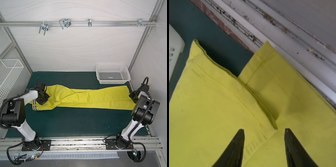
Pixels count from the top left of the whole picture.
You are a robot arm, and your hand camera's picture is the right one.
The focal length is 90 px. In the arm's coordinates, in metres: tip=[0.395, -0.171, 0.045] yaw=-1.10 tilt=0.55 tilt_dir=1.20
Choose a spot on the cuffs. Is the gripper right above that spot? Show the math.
Cuffs: pixel (227, 80)
Spot straight below the gripper: (270, 123)
Error right in the picture ≈ -0.062 m
Error up in the picture ≈ 0.050 m
Picture right, in the arm's axes = (cos(yaw), sin(yaw)) = (cos(-1.10), sin(-1.10)) = (0.454, -0.891)
Picture up, in the arm's axes = (-sin(yaw), cos(yaw)) = (0.891, 0.454)
Move = error right · picture right + error up · picture up = -0.062 · (0.454, -0.891) + 0.050 · (0.891, 0.454) = (0.016, 0.078) m
Target = tip + move = (0.395, -0.171) + (0.016, 0.078) = (0.411, -0.093) m
Length of the move = √(0.016² + 0.078²) = 0.080 m
Lined up (within 0.02 m)? 0.080 ≥ 0.02, so no
